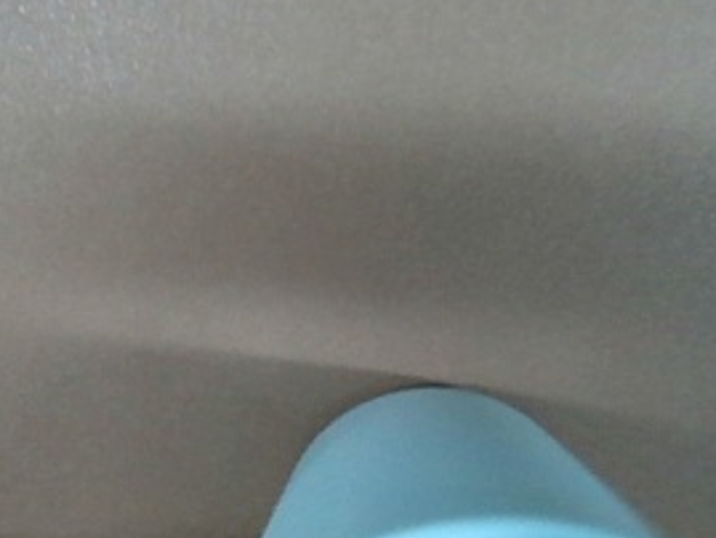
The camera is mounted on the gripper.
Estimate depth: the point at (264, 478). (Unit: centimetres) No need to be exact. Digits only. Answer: 20
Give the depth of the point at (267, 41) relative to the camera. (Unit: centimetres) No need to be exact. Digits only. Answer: 19
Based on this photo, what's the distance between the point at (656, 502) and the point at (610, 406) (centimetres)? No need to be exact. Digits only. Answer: 2
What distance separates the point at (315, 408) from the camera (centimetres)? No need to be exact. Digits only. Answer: 20
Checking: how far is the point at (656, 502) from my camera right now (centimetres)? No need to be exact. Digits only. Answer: 21
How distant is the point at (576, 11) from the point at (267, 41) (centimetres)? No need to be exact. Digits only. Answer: 5
